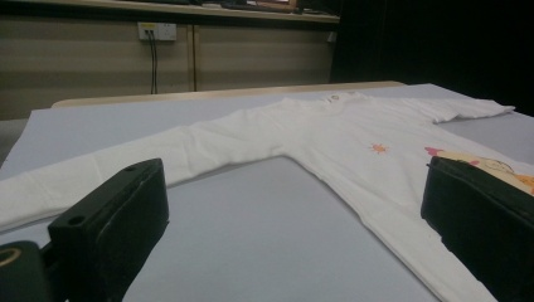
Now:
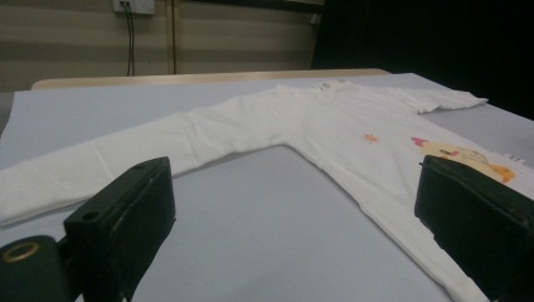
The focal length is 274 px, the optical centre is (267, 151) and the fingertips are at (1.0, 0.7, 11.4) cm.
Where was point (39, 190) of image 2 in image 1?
[31, 199]
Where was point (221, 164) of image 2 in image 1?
[216, 175]
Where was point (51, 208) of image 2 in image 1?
[39, 217]
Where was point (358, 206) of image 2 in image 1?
[358, 218]
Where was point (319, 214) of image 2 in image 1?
[314, 226]
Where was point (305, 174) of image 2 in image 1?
[303, 185]
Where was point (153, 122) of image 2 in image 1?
[154, 135]
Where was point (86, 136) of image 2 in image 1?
[87, 149]
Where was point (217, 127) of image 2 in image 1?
[216, 139]
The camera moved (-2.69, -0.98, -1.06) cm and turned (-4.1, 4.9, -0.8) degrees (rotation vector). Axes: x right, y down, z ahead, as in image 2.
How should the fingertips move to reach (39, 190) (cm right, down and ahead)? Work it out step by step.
Match in image 1: (31, 199)
Lens distortion: small
Corrected for the turn = (31, 199) rotated by (4.1, -4.9, 0.8) degrees = (-11, 178)
Shift in x = -11 - 39 = -50 px
Pixels from centre = -11 - 267 = -278 px
Depth = (focal length * move right - pixels from centre * move ahead) / shift = (274 * (-2.69) - (-278) * (-1.06)) / (-50) = (-737.06 - 294.68) / (-50) = -1031.74 / (-50) = 20.6 cm
Right of the camera: about -17.4 cm
Down from the camera: about 3.0 cm
From the fingertips = (right, down, depth) - fingertips = (-17.4, 3.0, 20.6) - (1.0, 0.7, 11.4) = (-18.4, 2.3, 9.2) cm
If I closed now, would that point be between the fingertips? no
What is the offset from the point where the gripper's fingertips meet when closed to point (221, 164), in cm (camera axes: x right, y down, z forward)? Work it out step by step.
Match in image 1: (216, 175)
Lens distortion: small
Corrected for the turn = (216, 175) rotated by (4.1, -4.9, 0.8) degrees = (191, 155)
Shift in x = 191 - 221 = -30 px
Pixels from centre = 191 - 267 = -76 px
Depth = (focal length * move right - pixels from centre * move ahead) / shift = (274 * (-2.69) - (-76) * (-1.06)) / (-30) = (-737.06 - 80.56) / (-30) = -817.62 / (-30) = 27.3 cm
Right of the camera = (x - centre x) * depth / focal length = (221 - 267) * 27.3 / 274 = -4.6 cm
Down from the camera = (y - centre y) * depth / focal length = (164 - 151) * 27.3 / 274 = 1.3 cm
From the fingertips = (right, down, depth) - fingertips = (-4.6, 1.3, 27.3) - (1.0, 0.7, 11.4) = (-5.6, 0.6, 15.9) cm
If I closed now, would that point be between the fingertips? no
